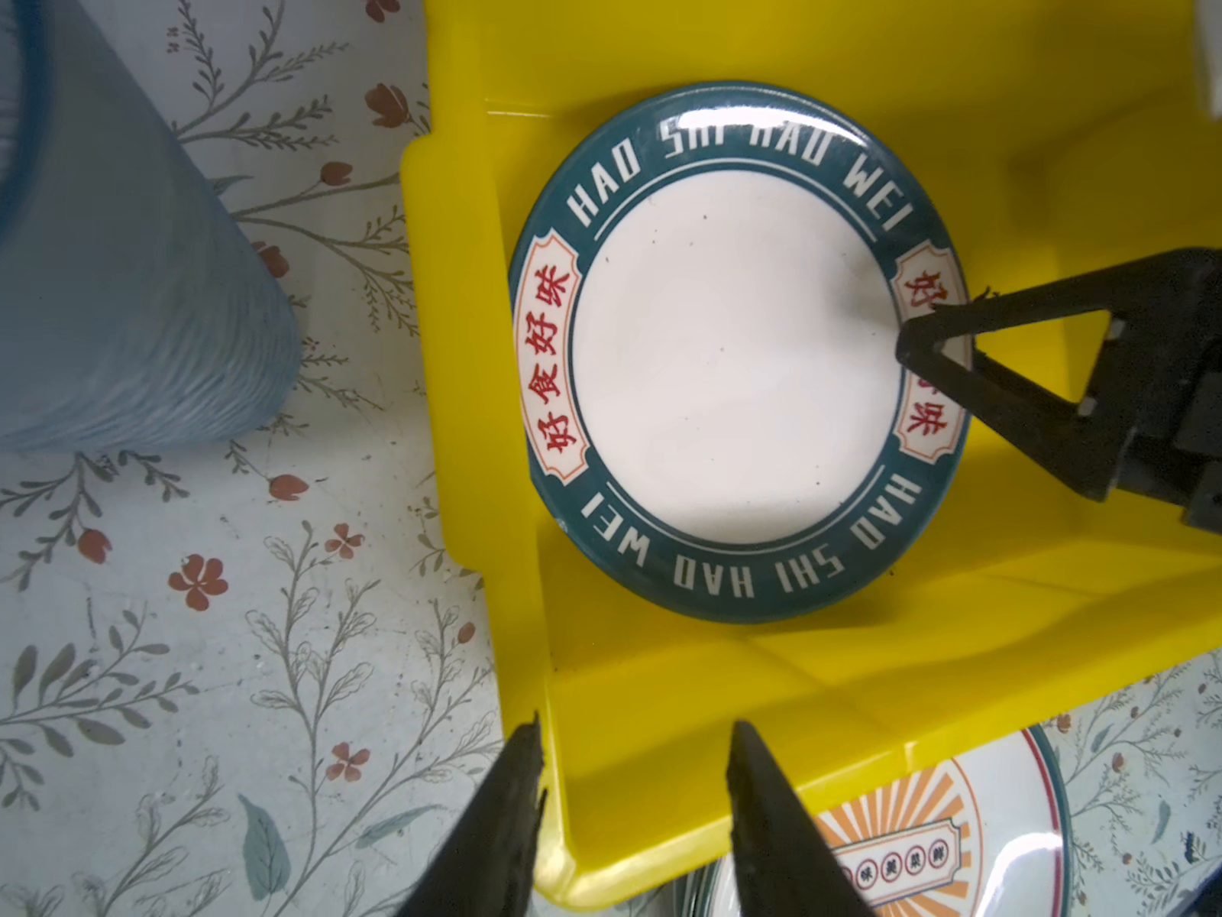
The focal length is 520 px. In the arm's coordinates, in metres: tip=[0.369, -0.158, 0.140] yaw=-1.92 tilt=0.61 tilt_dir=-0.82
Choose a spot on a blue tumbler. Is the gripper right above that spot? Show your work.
Blue tumbler: pixel (97, 322)
Where the gripper would land: (530, 613)
Error right in the image: about -0.082 m
Error up in the image: about 0.068 m
Image right, in the arm's axes = (cos(yaw), sin(yaw)) = (cos(-1.92), sin(-1.92)) = (-0.342, -0.940)
Image up, in the arm's axes = (-sin(yaw), cos(yaw)) = (0.940, -0.342)
Move = error right * image right + error up * image up = -0.082 * (-0.342, -0.940) + 0.068 * (0.940, -0.342) = (0.092, 0.054) m
Goal = tip + move = (0.369, -0.158) + (0.092, 0.054) = (0.461, -0.104) m
Distance to move = sqrt(0.092^2 + 0.054^2) = 0.107 m
Lined up (within 0.02 m)? 0.107 >= 0.02, so no
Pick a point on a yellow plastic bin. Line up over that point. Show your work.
Yellow plastic bin: pixel (937, 670)
Where the gripper would land: (530, 613)
Error right in the image: about 0.134 m
Error up in the image: about -0.014 m
Image right, in the arm's axes = (cos(yaw), sin(yaw)) = (cos(-1.92), sin(-1.92)) = (-0.342, -0.940)
Image up, in the arm's axes = (-sin(yaw), cos(yaw)) = (0.940, -0.342)
Move = error right * image right + error up * image up = 0.134 * (-0.342, -0.940) + (-0.014) * (0.940, -0.342) = (-0.059, -0.121) m
Goal = tip + move = (0.369, -0.158) + (-0.059, -0.121) = (0.310, -0.279) m
Distance to move = sqrt((-0.059)^2 + (-0.121)^2) = 0.135 m
Already lined up (within 0.02 m)? 0.135 >= 0.02, so no
